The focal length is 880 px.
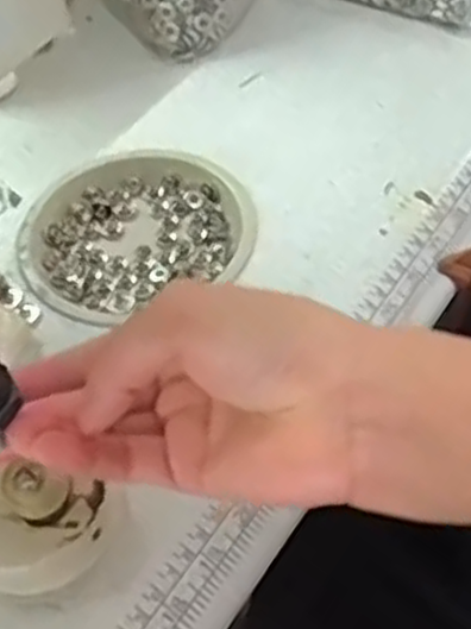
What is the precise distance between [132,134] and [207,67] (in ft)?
0.226

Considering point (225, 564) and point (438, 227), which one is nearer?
point (225, 564)

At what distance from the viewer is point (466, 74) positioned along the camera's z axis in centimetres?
52.1

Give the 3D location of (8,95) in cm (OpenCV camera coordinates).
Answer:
(-13.4, -13.1, 54.1)

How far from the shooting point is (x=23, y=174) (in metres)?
0.504

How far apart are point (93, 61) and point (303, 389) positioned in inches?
14.46

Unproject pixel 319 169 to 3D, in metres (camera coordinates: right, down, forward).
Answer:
(0.047, -0.081, 0.489)

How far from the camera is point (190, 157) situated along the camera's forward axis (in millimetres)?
497

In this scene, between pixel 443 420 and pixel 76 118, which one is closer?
pixel 443 420

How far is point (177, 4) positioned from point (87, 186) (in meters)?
0.126

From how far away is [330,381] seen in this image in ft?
0.839

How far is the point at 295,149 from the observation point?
1.638 ft

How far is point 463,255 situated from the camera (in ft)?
1.524

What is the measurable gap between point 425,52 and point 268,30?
10.1 cm

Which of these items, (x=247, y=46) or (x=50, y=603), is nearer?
(x=50, y=603)

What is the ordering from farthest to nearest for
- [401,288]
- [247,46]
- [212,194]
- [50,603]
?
[247,46]
[212,194]
[401,288]
[50,603]

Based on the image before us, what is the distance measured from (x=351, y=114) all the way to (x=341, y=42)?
0.225 ft

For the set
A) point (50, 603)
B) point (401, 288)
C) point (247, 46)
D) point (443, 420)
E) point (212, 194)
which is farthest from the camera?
point (247, 46)

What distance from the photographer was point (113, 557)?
1.189 ft

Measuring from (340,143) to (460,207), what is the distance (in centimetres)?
7.9

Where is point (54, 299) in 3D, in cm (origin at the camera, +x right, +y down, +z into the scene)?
(-9.0, -0.8, 44.9)

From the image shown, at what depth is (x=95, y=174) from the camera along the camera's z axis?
50.9 centimetres

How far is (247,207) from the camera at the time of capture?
0.475 meters
